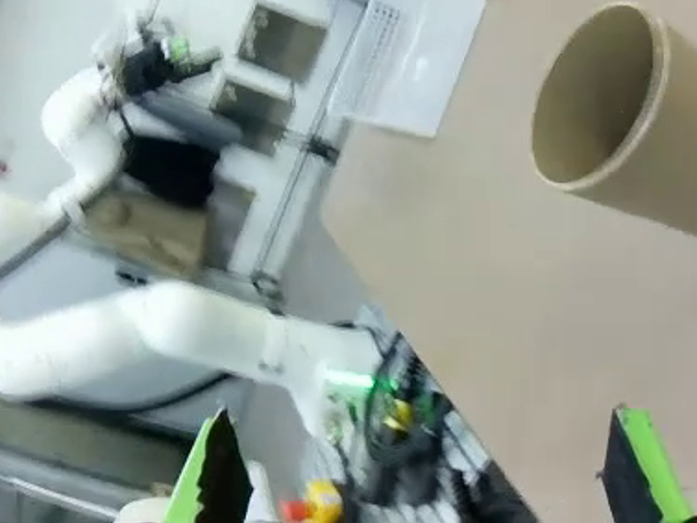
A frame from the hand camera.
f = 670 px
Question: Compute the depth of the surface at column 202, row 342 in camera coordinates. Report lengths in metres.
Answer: Depth: 0.918 metres.

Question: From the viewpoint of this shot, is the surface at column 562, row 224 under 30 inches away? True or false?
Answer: true

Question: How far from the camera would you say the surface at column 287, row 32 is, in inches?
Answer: I'd estimate 154.0 inches.

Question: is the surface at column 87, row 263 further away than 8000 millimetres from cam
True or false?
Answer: false

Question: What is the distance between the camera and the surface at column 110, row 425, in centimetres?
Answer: The surface at column 110, row 425 sits about 496.3 centimetres away.

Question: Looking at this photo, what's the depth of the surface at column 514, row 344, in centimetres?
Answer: Roughly 52.9 centimetres.

